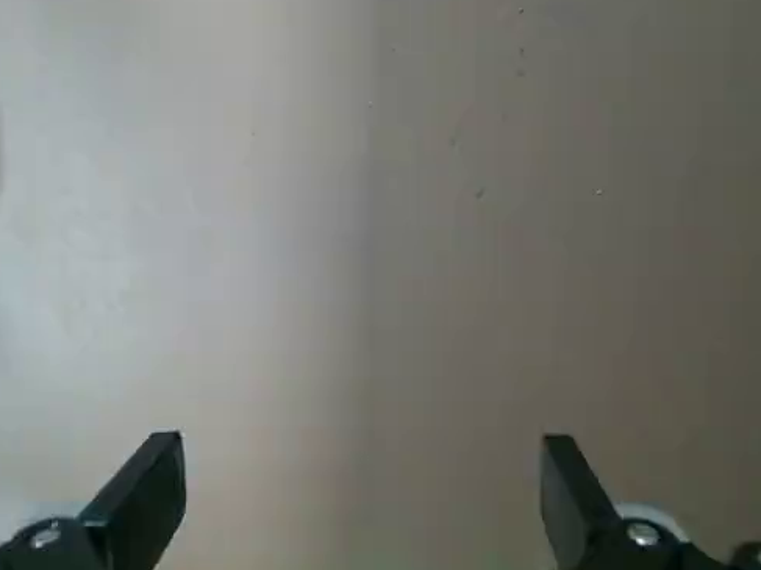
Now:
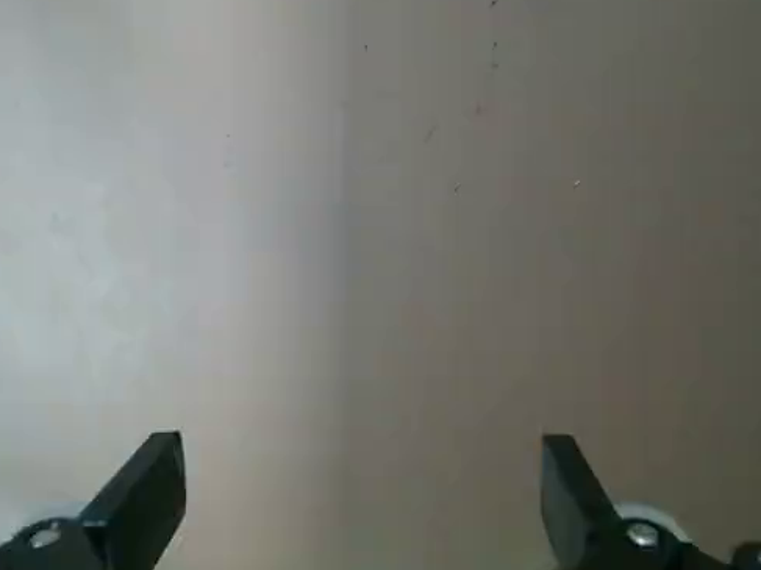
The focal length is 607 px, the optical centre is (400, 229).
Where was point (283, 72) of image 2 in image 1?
[305, 72]
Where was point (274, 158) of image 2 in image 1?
[293, 157]
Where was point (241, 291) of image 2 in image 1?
[256, 287]
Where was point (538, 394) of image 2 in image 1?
[546, 397]
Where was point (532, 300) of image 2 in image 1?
[543, 304]
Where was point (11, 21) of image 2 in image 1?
[37, 14]
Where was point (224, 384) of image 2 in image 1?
[235, 380]
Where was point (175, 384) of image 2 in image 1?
[187, 379]
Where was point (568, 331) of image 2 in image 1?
[578, 336]
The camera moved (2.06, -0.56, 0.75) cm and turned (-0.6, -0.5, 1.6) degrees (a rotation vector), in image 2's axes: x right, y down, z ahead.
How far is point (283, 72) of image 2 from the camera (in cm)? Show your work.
In image 1: (305, 72)
Lens distortion: small
Corrected for the turn = (305, 72) rotated by (0.6, 0.5, -1.6) degrees = (306, 68)
Shift in x = 306 - 283 = 23 px
Pixels from centre = 306 - 400 = -94 px
Depth = (focal length · move right - pixels from centre · move ahead) / shift = (607 · 2.06 - (-94) · 0.75) / 23 = (1250.42 - (-70.5)) / 23 = 1320.92 / 23 = 57.4 cm
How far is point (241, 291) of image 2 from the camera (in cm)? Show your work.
In image 1: (256, 287)
Lens distortion: small
Corrected for the turn = (256, 287) rotated by (0.6, 0.5, -1.6) degrees = (263, 284)
Shift in x = 263 - 241 = 22 px
Pixels from centre = 263 - 400 = -137 px
Depth = (focal length · move right - pixels from centre · move ahead) / shift = (607 · 2.06 - (-137) · 0.75) / 22 = (1250.42 - (-102.75)) / 22 = 1353.17 / 22 = 61.5 cm
